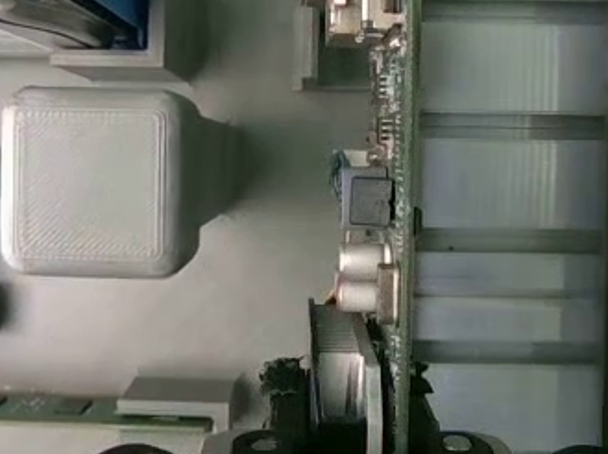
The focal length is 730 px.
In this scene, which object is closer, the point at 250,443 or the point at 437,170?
the point at 250,443

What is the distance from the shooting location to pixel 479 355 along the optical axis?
25.8 centimetres

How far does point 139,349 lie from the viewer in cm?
25.6

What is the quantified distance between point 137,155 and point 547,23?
184 mm

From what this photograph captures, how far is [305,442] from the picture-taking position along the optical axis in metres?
0.117

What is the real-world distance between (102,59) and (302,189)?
0.260 ft

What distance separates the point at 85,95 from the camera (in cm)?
10.8

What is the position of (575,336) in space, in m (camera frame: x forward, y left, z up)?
(0.256, -0.095, -0.038)

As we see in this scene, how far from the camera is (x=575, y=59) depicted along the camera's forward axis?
24.5cm

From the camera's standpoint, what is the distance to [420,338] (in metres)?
0.258

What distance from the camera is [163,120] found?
10.8 cm

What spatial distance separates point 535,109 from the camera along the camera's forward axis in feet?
0.812

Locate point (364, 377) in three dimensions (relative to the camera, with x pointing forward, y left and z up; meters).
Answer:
(0.125, -0.010, -0.025)

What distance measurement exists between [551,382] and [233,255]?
12.0 cm

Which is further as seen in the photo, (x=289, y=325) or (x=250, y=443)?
(x=289, y=325)

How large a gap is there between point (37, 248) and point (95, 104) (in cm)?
2.3
